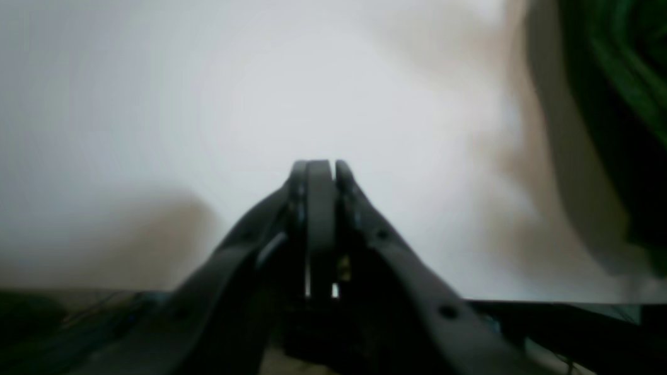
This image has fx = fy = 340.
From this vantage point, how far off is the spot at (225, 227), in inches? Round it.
7in, roughly.

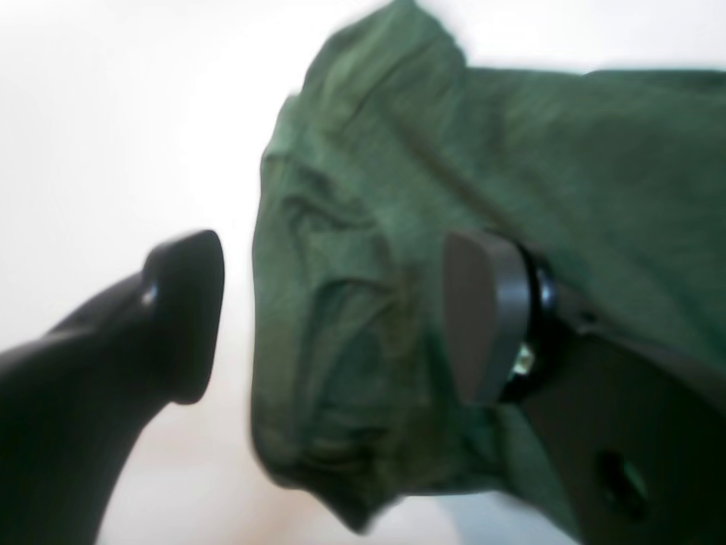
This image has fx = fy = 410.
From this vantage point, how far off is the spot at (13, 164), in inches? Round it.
8in, roughly.

